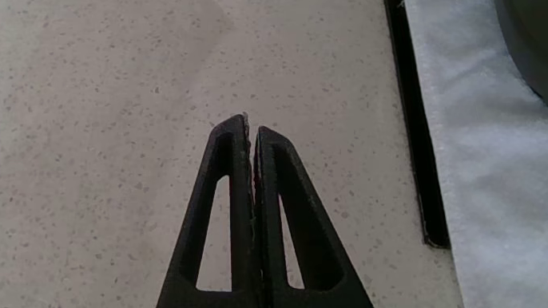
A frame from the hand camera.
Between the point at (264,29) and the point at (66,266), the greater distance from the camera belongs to the point at (264,29).
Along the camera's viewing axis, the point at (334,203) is 32.4 centimeters out.
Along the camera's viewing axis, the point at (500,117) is 36.9 centimeters out.
